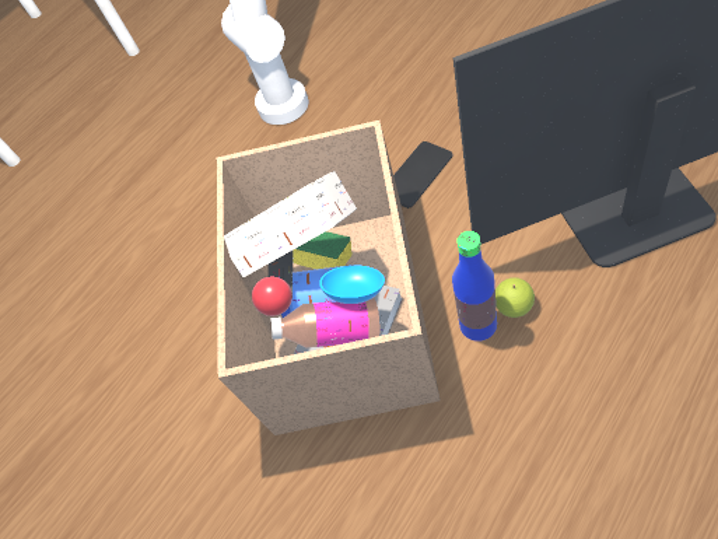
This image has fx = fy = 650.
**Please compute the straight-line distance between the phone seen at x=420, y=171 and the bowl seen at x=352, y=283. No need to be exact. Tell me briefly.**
They're about 14 inches apart.

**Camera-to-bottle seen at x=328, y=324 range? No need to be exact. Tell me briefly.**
Estimated at 35 inches.

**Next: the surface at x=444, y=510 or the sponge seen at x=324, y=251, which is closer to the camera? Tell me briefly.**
That's the surface at x=444, y=510.

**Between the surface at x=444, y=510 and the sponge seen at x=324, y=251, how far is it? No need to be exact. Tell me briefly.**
About 18 inches.

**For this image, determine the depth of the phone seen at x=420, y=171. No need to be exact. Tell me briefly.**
Estimated at 48 inches.

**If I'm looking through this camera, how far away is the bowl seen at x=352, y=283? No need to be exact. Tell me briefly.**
Depth: 37 inches.

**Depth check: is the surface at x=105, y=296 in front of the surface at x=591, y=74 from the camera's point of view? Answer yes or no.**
No

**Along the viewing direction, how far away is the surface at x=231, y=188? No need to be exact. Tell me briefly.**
It's 41 inches away.

